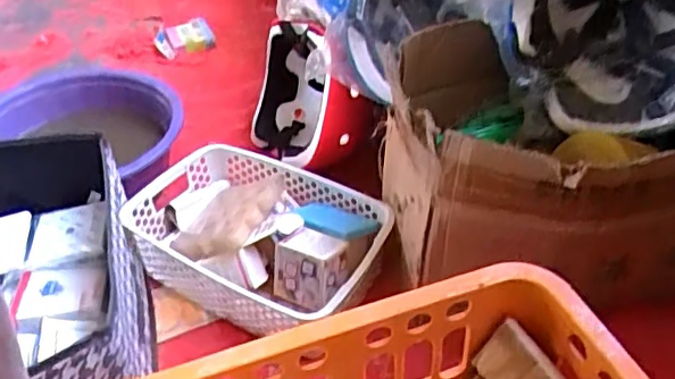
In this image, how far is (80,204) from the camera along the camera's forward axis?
2.570 ft

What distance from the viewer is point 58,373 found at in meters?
0.52

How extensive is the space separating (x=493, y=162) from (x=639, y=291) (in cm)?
26.4

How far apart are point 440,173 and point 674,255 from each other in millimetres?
267

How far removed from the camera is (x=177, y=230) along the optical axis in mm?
842

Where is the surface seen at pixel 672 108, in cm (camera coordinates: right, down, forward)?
(33.0, -8.0, 65.1)

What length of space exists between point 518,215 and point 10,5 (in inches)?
52.81

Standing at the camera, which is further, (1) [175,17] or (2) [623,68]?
(1) [175,17]

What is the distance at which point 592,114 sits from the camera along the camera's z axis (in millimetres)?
686

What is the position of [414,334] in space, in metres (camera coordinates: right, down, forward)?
(0.050, 0.094, 0.427)

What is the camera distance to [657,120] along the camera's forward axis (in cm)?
66.1

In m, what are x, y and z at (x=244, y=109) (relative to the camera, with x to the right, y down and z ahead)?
(-0.155, -0.134, 1.109)

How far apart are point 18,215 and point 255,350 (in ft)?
1.67

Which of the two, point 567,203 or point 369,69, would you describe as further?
point 369,69

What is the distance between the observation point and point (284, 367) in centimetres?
39.3

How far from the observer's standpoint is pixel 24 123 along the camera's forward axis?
41.71 inches

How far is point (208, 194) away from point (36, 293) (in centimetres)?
25.2

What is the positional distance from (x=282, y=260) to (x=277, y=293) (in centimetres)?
4.3

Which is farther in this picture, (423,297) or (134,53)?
(134,53)

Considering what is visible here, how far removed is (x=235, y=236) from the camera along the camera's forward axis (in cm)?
73.7

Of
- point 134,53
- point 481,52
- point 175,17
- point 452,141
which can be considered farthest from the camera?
point 175,17

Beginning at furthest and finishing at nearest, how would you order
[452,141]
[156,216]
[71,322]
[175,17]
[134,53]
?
[175,17], [134,53], [156,216], [71,322], [452,141]

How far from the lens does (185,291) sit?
0.78 m
